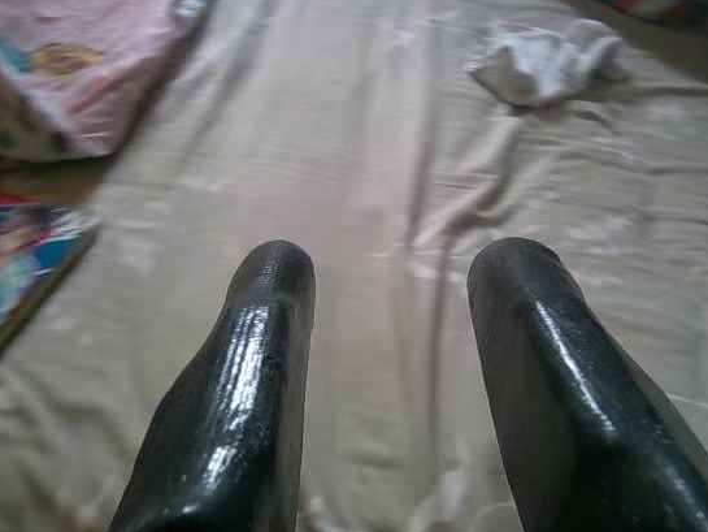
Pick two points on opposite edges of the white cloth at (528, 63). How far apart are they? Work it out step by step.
Actual size ≈ 18.4 cm
Endpoints: (469, 64), (617, 62)
Size in the image = sqrt((617 - 469)^2 + (64 - 62)^2) = 148 px
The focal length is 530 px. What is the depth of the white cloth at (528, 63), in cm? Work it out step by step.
Depth = focal length * actual size / size in the image = 530 * 18.4 / 148 = 65.9 cm
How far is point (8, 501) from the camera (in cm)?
32.9
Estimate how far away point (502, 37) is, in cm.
69.2
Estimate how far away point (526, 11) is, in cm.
73.9
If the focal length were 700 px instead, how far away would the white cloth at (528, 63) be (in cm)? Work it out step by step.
Depth = focal length * actual size / size in the image = 700 * 18.4 / 148 = 87.0 cm
